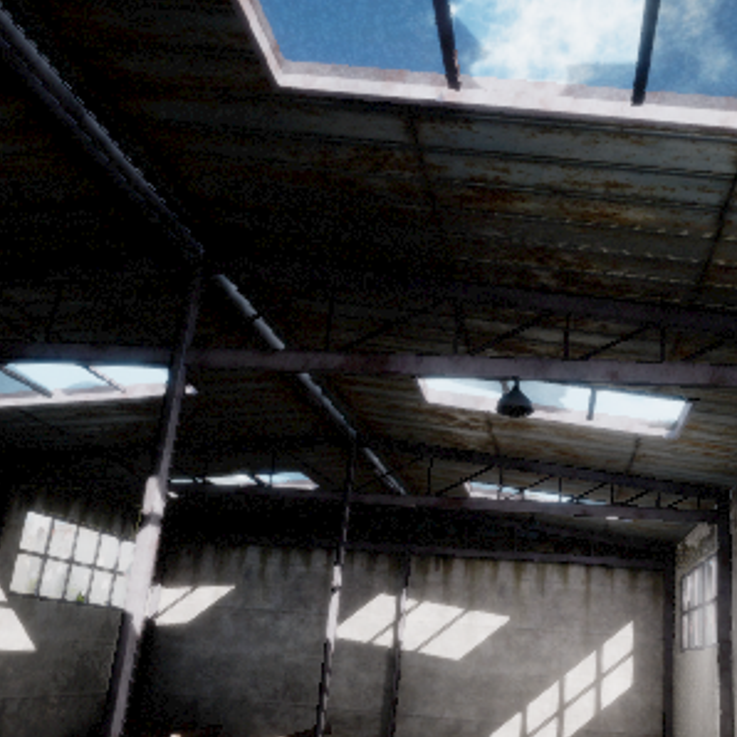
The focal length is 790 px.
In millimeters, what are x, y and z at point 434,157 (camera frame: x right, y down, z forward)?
(620, -1863, 7228)

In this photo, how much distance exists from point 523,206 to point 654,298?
2.13 meters

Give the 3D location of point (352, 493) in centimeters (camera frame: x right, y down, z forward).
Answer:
(-29, 273, 1705)

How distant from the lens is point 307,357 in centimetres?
944

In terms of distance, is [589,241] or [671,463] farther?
[671,463]

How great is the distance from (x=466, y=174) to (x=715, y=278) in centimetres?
287

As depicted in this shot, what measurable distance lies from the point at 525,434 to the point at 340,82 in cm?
931

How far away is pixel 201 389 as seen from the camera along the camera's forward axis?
15035 mm

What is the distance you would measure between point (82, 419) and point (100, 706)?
10.5m

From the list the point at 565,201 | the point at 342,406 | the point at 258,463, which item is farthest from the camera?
the point at 258,463

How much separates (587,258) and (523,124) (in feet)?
7.01

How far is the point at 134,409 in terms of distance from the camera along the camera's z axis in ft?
53.0

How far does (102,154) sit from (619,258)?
5159mm

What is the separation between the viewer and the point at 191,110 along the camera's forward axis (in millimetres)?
7528

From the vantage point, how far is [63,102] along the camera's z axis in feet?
25.0

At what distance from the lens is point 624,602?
2218cm

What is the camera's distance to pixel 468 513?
2406 centimetres

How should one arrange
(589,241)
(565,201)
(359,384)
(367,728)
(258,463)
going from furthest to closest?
(367,728) → (258,463) → (359,384) → (589,241) → (565,201)

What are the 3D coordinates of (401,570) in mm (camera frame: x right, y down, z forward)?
(1088, 6258, 24044)

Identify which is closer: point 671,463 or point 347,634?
point 671,463

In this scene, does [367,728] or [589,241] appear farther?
[367,728]

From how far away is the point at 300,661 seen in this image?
2372 centimetres

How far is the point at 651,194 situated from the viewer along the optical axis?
6894mm
